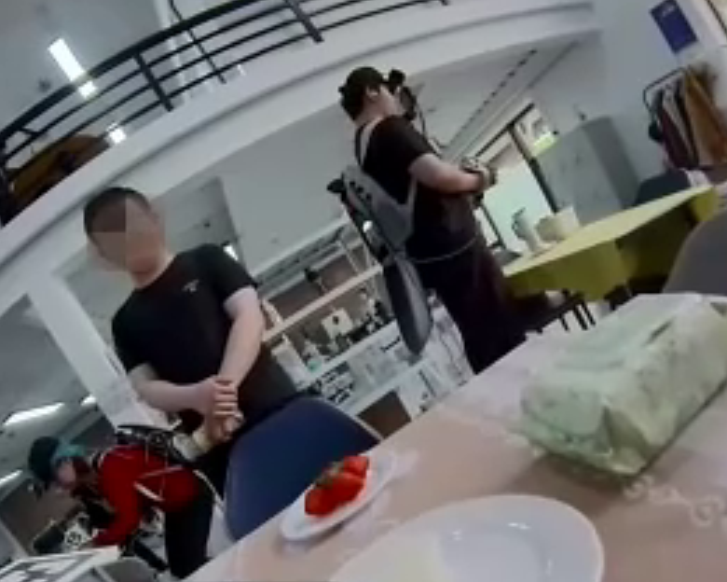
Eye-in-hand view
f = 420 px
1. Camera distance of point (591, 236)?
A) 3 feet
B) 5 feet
B) 5 feet
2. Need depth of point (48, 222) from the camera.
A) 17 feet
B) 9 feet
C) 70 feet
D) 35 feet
B) 9 feet
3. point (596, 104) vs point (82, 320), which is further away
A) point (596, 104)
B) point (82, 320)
A) point (596, 104)
